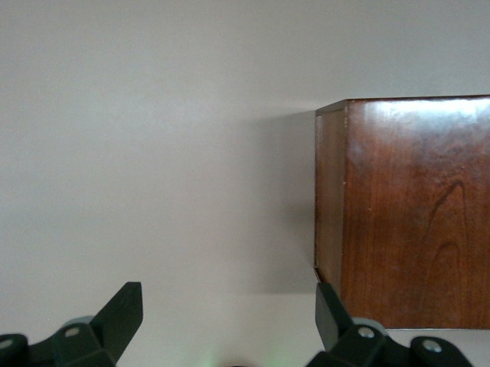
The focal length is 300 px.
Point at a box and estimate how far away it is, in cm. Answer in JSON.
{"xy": [413, 215], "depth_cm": 41.6}
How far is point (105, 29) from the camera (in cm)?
58.4
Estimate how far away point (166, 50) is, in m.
0.588
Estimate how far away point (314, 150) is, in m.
0.613
